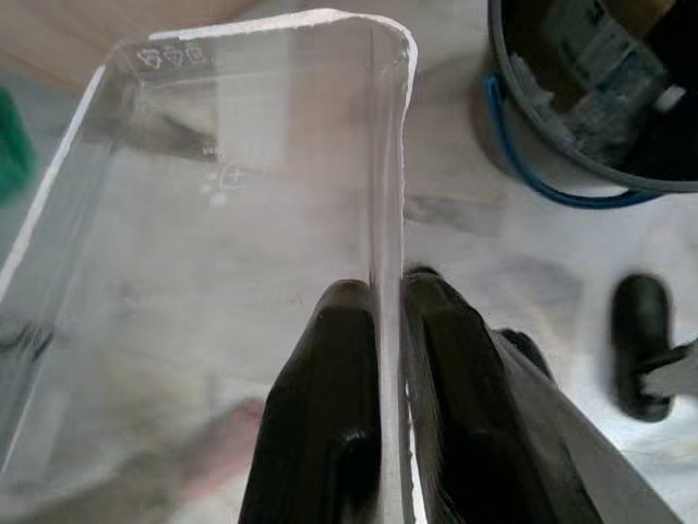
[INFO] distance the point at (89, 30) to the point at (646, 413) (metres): 0.839
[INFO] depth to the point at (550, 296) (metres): 0.642
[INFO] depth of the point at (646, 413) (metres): 0.613
